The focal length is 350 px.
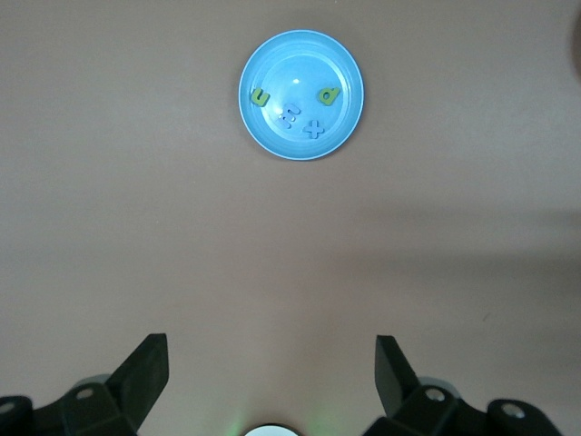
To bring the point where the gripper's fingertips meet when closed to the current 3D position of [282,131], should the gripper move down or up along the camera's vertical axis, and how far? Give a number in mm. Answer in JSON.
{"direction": "up", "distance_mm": 213}

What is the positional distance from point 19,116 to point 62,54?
0.435 feet

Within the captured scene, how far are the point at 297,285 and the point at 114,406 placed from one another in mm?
547

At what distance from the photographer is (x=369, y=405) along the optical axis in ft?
2.213

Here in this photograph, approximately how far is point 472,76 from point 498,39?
66 mm

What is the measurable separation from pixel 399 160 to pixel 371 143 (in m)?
0.056

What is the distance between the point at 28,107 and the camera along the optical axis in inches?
23.66

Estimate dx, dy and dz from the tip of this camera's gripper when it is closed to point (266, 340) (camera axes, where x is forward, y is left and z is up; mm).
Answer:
(495, 40, -160)

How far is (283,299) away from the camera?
0.644 m

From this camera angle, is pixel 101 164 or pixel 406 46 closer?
pixel 406 46

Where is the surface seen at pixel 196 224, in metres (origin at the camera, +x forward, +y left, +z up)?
(0.626, 0.172, -0.005)

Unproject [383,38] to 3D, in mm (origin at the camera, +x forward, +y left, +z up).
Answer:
(559, -144, 293)

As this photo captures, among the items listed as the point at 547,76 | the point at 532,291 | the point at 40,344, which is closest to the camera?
the point at 547,76

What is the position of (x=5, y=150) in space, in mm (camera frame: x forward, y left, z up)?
(616, 507, 126)

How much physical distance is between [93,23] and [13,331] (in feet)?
1.936

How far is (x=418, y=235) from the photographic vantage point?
0.613 metres

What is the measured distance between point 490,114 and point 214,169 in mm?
468

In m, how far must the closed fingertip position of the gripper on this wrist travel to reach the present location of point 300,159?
0.443

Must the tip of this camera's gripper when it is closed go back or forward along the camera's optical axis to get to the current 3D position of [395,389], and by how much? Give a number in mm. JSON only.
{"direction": "back", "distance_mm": 46}

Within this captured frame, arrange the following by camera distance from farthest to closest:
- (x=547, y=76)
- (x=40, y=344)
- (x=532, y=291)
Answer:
(x=40, y=344) > (x=532, y=291) > (x=547, y=76)

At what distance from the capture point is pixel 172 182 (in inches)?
24.19

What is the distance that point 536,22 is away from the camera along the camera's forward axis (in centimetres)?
54.5

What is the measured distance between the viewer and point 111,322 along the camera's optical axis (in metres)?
0.667

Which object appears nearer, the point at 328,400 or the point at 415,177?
the point at 415,177

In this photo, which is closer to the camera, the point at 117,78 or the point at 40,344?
the point at 117,78

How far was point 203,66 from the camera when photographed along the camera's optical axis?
578mm

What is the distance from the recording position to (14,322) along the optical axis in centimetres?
67.5
